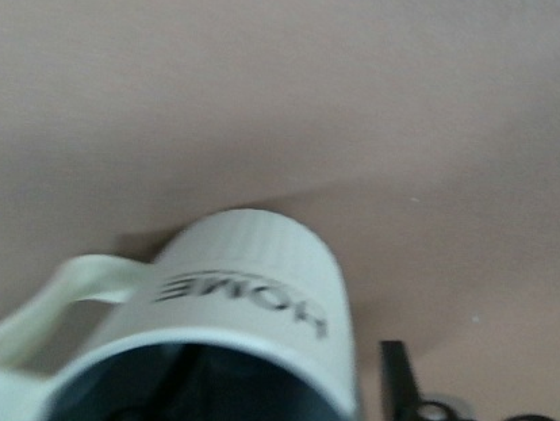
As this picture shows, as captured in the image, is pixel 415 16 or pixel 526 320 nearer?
pixel 415 16

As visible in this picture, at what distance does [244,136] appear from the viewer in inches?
8.03

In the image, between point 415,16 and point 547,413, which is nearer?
point 415,16

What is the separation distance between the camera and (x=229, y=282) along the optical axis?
5.75 inches

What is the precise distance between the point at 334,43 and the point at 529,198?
101 millimetres

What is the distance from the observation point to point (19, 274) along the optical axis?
230mm

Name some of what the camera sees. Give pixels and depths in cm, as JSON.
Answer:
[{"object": "cup", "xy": [248, 289], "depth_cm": 14.4}]

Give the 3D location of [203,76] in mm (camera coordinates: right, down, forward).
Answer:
(-29, -51, 198)

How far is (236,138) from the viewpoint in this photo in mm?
205

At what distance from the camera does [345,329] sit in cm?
16.4

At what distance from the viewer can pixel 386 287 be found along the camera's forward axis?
223 millimetres

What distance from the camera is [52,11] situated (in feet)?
0.64

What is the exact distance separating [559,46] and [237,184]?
5.36 inches

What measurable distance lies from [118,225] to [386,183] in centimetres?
11.0

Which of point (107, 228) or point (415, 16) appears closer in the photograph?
point (415, 16)

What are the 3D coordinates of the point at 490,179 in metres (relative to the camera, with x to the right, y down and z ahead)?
(0.085, -0.013, 0.205)

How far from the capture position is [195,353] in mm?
155
